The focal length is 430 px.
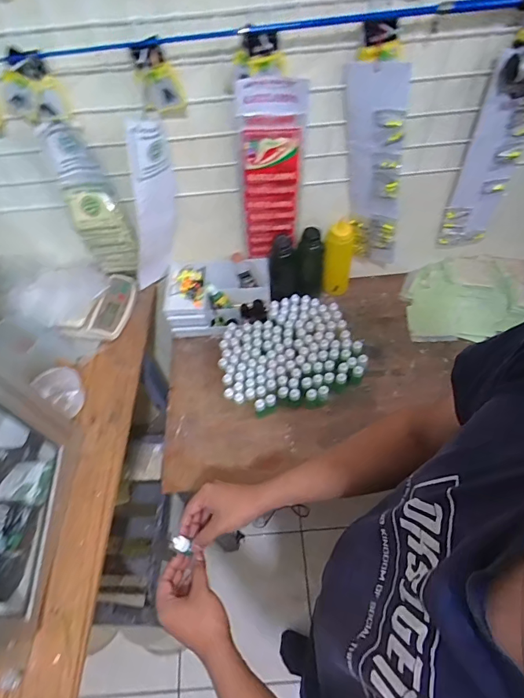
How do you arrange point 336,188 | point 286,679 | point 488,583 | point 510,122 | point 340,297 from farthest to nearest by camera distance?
point 286,679
point 340,297
point 336,188
point 510,122
point 488,583

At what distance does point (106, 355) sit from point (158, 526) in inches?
19.52

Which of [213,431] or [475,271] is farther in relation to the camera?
[475,271]

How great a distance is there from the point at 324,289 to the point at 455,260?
31.9 cm

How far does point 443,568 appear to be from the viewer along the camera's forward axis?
0.27 meters

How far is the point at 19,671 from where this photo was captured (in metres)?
0.58

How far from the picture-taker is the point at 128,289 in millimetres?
962

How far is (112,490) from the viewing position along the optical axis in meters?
0.74

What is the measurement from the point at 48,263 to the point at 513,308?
3.348 ft

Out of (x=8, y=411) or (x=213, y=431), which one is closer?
(x=8, y=411)

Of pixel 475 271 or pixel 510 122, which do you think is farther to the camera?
pixel 475 271

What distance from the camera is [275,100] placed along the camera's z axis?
68.6cm

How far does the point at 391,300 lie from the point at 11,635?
3.012ft

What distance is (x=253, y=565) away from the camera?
4.482 feet

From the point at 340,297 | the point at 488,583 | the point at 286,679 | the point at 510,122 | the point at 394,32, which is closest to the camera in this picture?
the point at 488,583

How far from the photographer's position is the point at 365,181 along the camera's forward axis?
807 mm

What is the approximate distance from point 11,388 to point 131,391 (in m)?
0.26

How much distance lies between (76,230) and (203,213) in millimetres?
255

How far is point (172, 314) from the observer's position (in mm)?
929

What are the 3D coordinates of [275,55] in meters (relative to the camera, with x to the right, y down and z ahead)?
(0.020, -0.433, 0.633)

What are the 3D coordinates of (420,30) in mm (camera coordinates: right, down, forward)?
(221, -445, 599)

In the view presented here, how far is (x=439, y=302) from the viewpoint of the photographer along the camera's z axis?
96.1cm

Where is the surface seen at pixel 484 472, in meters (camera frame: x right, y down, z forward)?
(0.144, 0.080, 0.279)
